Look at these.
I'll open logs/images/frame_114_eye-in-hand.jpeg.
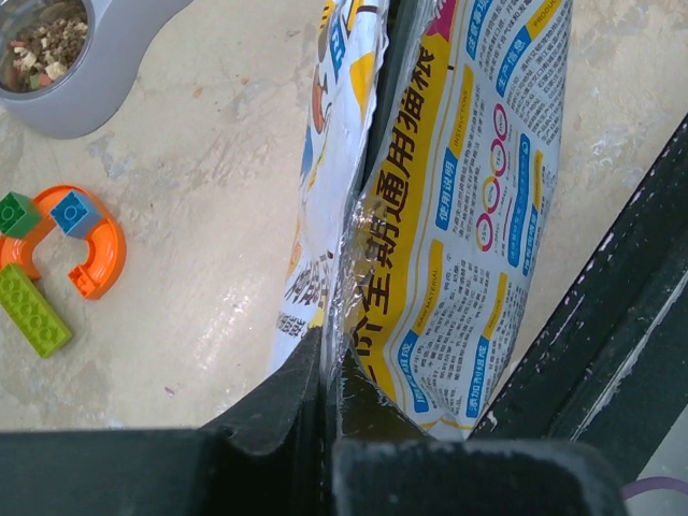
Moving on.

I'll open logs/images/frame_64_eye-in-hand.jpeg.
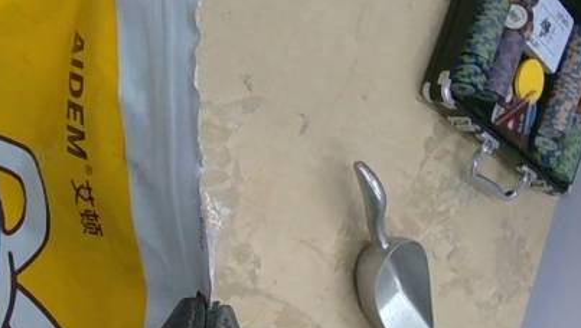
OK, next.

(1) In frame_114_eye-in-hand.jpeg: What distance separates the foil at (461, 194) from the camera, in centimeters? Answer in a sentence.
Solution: Relative to the camera, the foil at (461, 194) sits at a depth of 20.1 cm.
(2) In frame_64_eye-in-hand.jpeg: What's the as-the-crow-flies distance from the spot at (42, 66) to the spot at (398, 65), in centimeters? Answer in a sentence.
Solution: Going straight from the spot at (42, 66) to the spot at (398, 65) covers 49.3 cm.
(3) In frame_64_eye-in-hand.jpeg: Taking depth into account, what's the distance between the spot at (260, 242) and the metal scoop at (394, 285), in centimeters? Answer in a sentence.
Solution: The spot at (260, 242) and the metal scoop at (394, 285) sit about 15.5 cm from each other.
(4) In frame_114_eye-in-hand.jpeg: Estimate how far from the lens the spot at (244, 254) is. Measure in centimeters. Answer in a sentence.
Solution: Seen from the camera, the spot at (244, 254) lies at a depth of 42.8 cm.
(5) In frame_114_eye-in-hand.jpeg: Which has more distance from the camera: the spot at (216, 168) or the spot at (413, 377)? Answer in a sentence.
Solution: Between the spot at (413, 377) and the spot at (216, 168), the more distant from the lens is the spot at (216, 168).
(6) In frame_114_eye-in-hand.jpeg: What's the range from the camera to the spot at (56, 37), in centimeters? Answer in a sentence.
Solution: From the lens, the spot at (56, 37) is about 48.1 cm away.
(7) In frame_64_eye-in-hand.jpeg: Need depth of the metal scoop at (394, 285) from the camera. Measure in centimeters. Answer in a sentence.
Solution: The camera's distance to the metal scoop at (394, 285) comes out to 60.4 cm.
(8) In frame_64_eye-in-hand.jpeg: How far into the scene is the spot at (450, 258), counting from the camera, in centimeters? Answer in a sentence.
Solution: In camera coordinates, the spot at (450, 258) has a depth of 71.9 cm.
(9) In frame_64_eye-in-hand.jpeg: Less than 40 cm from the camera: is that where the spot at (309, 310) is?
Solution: no
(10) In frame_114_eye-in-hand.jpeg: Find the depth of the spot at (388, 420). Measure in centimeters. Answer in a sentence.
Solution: From where the picture was taken, the spot at (388, 420) is about 7.9 cm away.
